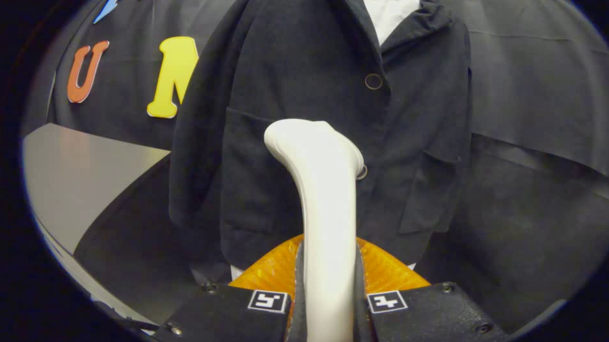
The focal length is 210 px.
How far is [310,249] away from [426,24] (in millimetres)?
352

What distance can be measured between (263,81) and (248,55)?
0.048 meters

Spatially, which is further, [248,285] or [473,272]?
[473,272]

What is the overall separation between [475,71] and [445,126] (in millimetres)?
391

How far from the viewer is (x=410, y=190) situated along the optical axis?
270mm

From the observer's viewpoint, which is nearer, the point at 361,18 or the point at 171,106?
the point at 361,18

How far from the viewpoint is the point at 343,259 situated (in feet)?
0.341

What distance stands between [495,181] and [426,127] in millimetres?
385

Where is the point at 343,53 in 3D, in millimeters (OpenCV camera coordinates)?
(43, -165, 214)

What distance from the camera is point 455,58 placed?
210 mm

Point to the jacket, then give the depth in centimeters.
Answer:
[307,69], 22.1 centimeters

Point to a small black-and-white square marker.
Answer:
(386, 301)

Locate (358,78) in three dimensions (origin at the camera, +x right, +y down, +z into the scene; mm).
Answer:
(63, -129, 222)

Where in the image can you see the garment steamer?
(321, 204)

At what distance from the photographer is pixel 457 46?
20.2 cm

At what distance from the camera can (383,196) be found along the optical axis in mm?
271

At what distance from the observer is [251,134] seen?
22.9 cm

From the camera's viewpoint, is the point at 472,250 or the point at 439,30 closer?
the point at 439,30

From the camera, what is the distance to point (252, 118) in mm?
224

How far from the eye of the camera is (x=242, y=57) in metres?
0.214
